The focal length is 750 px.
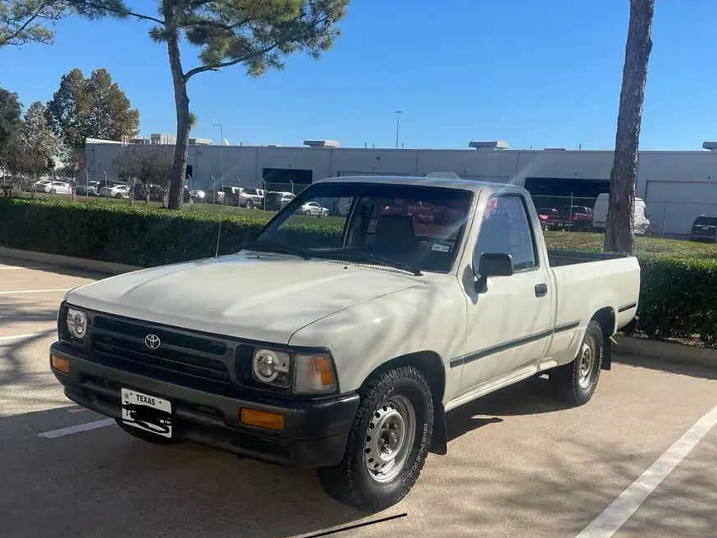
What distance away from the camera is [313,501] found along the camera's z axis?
4248 millimetres

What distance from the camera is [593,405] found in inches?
263

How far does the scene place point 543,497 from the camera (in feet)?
14.8

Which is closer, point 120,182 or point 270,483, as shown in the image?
point 270,483

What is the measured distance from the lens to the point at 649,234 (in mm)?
32649

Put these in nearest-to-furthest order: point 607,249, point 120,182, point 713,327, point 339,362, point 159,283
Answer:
point 339,362 → point 159,283 → point 713,327 → point 607,249 → point 120,182

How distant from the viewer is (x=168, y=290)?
4138 millimetres

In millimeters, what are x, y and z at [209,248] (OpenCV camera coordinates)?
(-2657, -355, 13506)

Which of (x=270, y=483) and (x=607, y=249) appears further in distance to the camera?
(x=607, y=249)

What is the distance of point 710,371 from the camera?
8.60 m

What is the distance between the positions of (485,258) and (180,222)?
33.7ft

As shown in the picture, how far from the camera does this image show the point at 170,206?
66.7 ft

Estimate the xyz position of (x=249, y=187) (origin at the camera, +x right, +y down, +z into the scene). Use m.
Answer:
(-7.07, -5.28, 49.44)

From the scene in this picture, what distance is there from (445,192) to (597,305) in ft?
7.05

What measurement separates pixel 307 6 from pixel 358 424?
18218mm

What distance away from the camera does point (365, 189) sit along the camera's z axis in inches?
213

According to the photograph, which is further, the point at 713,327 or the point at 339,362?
the point at 713,327

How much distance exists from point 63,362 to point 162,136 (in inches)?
2094

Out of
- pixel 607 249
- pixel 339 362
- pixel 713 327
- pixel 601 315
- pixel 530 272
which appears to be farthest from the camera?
pixel 607 249

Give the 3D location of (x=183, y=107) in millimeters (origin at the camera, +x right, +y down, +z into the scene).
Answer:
(-4586, -4234, 20079)

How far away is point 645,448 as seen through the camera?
555 centimetres

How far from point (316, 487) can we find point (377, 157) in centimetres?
4163

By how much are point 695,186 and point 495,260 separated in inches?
1442
